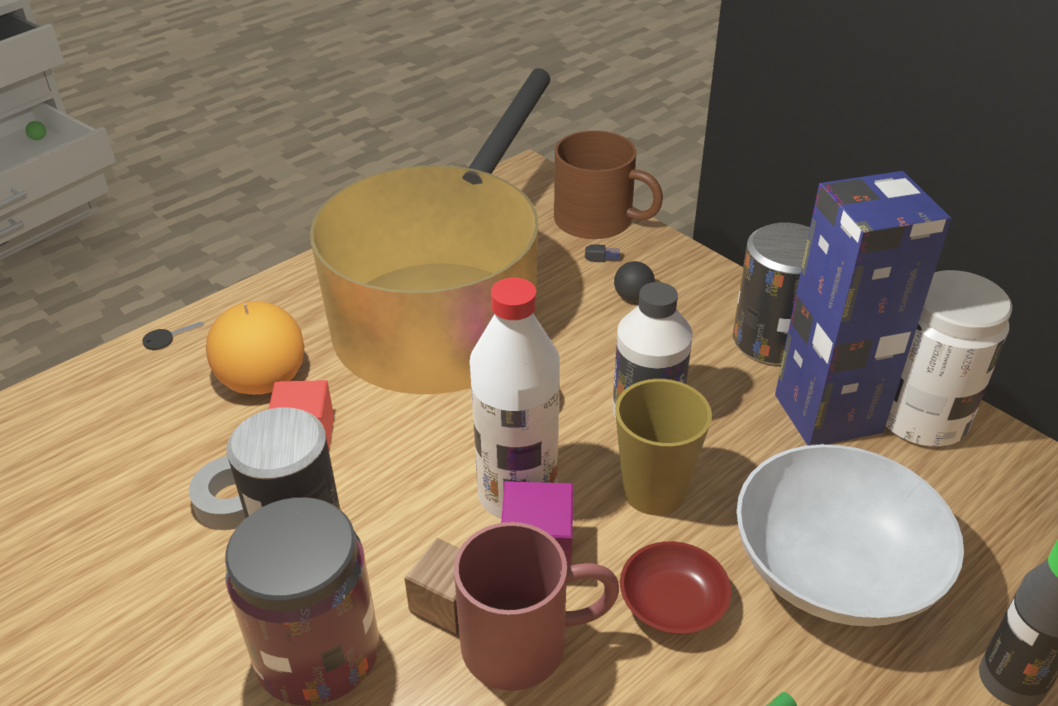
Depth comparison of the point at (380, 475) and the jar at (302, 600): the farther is the point at (380, 475).
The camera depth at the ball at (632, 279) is 0.961 meters.
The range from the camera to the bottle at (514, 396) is 0.695 meters.
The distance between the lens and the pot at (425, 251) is 1.022 meters.
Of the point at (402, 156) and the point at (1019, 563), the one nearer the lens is the point at (1019, 563).
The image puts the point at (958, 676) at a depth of 0.679 meters.
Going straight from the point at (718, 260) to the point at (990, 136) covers 0.376 meters.
